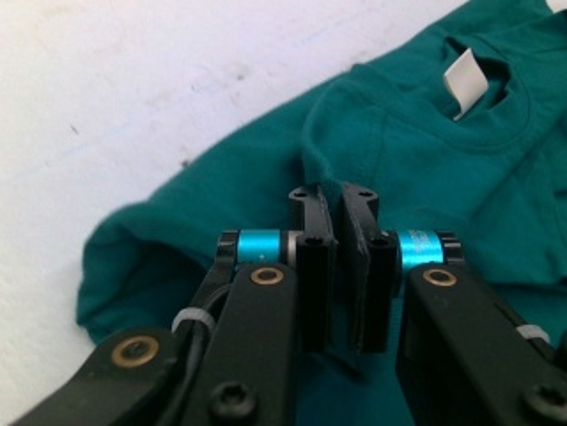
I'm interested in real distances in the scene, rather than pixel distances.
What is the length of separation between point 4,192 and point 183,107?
9.0 centimetres

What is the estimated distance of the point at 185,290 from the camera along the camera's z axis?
0.435ft

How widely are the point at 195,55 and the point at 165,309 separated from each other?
6.62 inches

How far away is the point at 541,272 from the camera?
0.546ft

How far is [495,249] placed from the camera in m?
0.17

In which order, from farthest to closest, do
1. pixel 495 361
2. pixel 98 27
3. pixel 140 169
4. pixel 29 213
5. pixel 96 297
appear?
pixel 98 27 > pixel 140 169 > pixel 29 213 > pixel 96 297 > pixel 495 361

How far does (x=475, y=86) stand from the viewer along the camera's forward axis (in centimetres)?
22.2

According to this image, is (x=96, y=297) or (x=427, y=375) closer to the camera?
(x=427, y=375)

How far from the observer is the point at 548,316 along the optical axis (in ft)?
0.52

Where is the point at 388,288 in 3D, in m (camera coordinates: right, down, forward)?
(0.024, 0.017, 0.085)

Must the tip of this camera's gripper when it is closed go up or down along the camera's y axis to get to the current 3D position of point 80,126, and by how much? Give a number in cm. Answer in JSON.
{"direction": "up", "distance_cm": 4.9}

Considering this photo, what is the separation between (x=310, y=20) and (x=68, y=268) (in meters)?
0.24

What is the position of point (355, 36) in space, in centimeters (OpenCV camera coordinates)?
(5.3, -12.9, 27.8)

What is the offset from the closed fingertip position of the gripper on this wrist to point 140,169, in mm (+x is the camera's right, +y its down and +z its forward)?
(-78, -27, 65)

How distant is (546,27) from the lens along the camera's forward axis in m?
0.27

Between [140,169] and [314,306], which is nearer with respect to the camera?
[314,306]

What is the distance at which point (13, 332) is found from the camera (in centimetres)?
13.0

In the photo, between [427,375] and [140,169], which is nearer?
[427,375]

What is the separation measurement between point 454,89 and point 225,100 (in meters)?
0.13

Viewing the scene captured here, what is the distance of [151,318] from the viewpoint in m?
0.12

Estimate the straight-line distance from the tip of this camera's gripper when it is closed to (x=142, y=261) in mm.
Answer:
62

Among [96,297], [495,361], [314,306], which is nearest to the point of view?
[495,361]

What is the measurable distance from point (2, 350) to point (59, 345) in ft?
0.05

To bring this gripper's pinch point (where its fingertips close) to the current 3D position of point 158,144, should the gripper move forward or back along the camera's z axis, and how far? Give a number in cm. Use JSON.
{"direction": "forward", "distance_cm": 7.5}

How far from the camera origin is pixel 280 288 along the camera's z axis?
0.233 ft

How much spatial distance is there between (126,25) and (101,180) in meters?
0.13

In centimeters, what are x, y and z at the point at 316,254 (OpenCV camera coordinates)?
(0.7, 0.9, 8.6)
